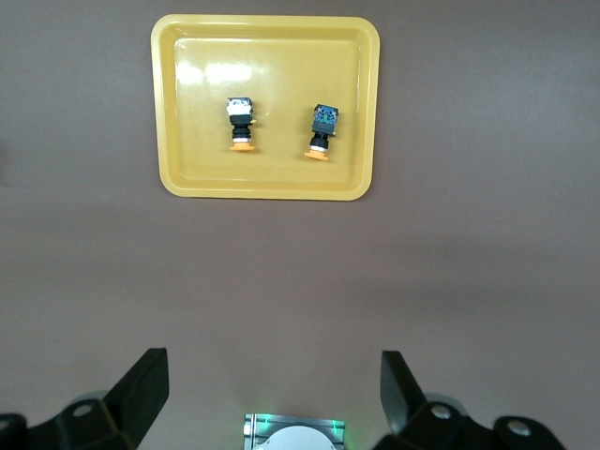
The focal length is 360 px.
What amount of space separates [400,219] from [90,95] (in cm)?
54.1

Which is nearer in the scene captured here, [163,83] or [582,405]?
[163,83]

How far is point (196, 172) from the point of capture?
598 mm

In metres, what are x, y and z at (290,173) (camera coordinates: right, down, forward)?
(-0.020, -0.086, 0.595)

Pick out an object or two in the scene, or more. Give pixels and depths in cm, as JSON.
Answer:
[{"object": "yellow tray", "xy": [267, 178], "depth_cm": 59.8}]

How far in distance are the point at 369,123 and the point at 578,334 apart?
21.22 inches

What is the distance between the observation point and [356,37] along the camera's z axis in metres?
0.537

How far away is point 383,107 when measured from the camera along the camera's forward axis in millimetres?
568

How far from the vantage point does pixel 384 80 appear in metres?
0.558

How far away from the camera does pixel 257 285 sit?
0.642m

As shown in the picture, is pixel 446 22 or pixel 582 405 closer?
pixel 446 22

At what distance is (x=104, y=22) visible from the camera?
0.547 metres

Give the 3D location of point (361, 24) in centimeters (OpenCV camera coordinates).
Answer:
(8.5, -29.1, 52.0)

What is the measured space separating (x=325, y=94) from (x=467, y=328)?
479mm

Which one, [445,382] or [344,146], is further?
[445,382]

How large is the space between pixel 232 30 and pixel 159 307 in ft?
1.580

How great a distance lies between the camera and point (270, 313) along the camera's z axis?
2.146 ft

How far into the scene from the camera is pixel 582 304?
2.086 feet
